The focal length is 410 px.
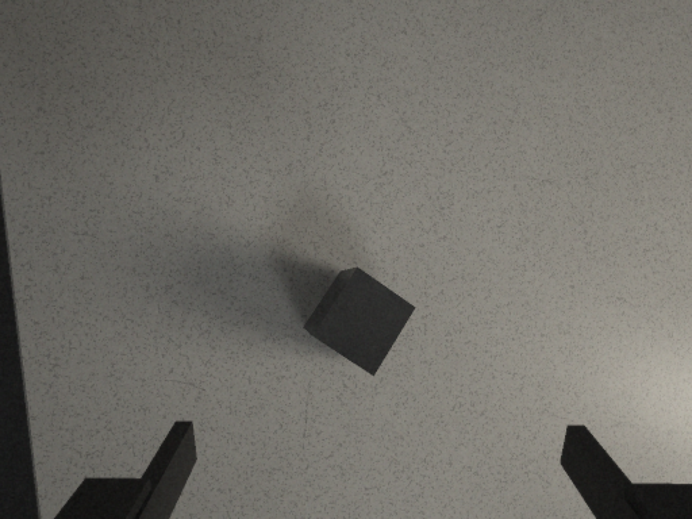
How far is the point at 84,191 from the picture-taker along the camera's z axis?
21.0 cm

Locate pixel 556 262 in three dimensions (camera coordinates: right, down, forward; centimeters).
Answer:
(13.7, 0.2, 26.4)

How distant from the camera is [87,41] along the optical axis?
0.216 m

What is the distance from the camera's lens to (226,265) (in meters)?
0.222

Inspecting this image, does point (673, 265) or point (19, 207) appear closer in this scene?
point (19, 207)

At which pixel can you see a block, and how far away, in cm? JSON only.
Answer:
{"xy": [360, 318], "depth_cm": 19.1}

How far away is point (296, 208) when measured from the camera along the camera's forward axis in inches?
9.14

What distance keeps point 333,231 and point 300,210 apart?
0.022 metres

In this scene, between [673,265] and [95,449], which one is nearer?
[95,449]

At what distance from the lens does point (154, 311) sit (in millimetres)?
213

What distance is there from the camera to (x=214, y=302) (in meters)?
0.219

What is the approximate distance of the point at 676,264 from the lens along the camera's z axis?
28.4 centimetres

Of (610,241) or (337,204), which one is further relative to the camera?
(610,241)

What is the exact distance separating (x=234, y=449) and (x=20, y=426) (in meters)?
1.052

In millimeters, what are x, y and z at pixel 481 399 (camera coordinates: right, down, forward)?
(83, 85, 247)

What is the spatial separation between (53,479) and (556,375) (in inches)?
11.24

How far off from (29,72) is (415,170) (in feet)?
0.703

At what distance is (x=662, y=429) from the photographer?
0.272 m
